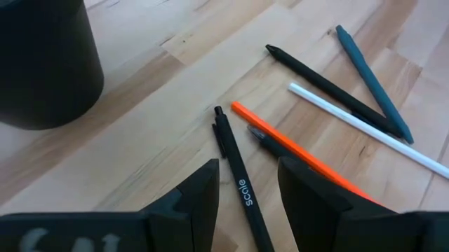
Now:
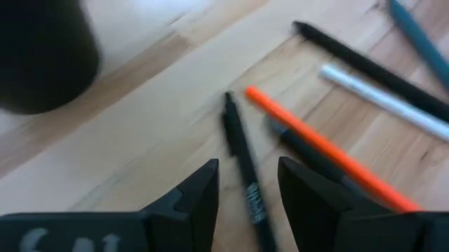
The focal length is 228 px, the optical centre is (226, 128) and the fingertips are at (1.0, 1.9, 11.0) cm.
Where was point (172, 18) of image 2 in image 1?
[163, 39]
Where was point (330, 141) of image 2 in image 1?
[296, 143]
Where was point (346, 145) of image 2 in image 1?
[308, 145]
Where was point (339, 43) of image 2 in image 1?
[301, 64]
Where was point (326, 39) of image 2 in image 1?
[291, 60]
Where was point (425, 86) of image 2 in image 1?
[362, 98]
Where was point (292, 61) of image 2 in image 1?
[266, 79]
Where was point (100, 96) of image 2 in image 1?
[105, 112]
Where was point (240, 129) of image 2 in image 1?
[230, 135]
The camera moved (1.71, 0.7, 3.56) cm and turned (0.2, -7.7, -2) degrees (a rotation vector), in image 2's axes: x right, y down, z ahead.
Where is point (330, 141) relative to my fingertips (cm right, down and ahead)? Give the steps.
In image 1: (296, 143)
Lens distortion: small
Without the rotation = (296, 143) rotated by (-0.2, 7.7, 2) degrees = (331, 148)
Disparity in y = 148 - 141 = 7 px, too small to triangulate
Depth ≈ 14.1 cm
Right of the camera = (x - centre x) · depth / focal length = (330 - 226) · 14.1 / 228 = 6.4 cm
Down from the camera = (y - centre y) · depth / focal length = (141 - 128) · 14.1 / 228 = 0.8 cm
From the fingertips = (right, down, depth) - fingertips = (6.4, 0.8, 14.1) - (1.0, 1.9, 11.0) = (5.4, -1.1, 3.1) cm
If I closed now, would that point be between the fingertips? no
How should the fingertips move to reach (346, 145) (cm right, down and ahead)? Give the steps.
In image 1: (308, 145)
Lens distortion: small
Without the rotation = (308, 145) rotated by (-0.2, 7.7, 2) degrees = (344, 150)
Disparity in y = 150 - 145 = 5 px, too small to triangulate
Depth ≈ 14.0 cm
Right of the camera = (x - centre x) · depth / focal length = (346 - 226) · 14.0 / 228 = 7.4 cm
Down from the camera = (y - centre y) · depth / focal length = (145 - 128) · 14.0 / 228 = 1.0 cm
From the fingertips = (right, down, depth) - fingertips = (7.4, 1.0, 14.0) - (1.0, 1.9, 11.0) = (6.4, -0.9, 3.0) cm
If I closed now, would that point be between the fingertips? no
